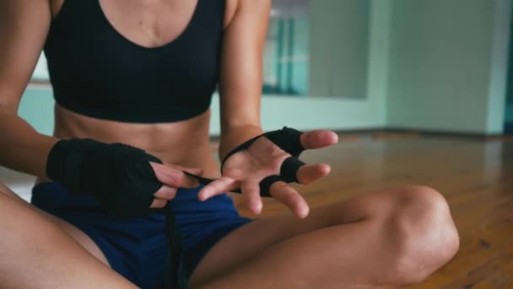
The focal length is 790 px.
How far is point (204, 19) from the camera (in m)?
1.39
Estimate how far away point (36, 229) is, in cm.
100.4
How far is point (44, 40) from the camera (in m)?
1.33
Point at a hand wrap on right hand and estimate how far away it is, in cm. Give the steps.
Location: (105, 174)
Edge pixels: (49, 154), (155, 192)
Span in pixels = sqrt((155 - 49)^2 + (192 - 154)^2) = 113 px
True span ≈ 15.0 cm
Distance from the camera = focal length * true span / span in pixels = 790 * 15.0 / 113 = 104.9 cm
